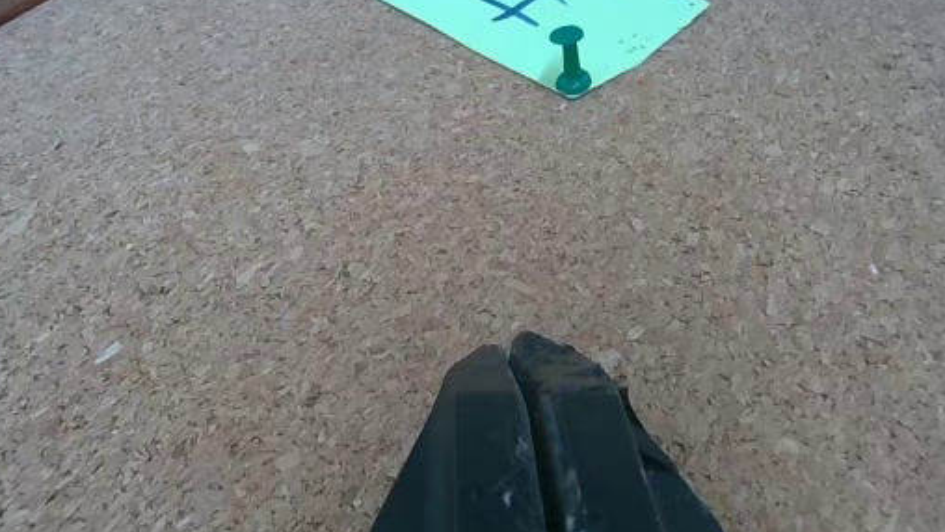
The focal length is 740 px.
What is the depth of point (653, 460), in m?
0.076
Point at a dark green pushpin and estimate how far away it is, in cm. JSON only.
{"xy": [570, 58], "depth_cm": 15.3}
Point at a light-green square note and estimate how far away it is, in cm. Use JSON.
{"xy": [532, 2], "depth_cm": 18.0}
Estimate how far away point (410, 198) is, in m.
0.135
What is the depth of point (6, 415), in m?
0.108
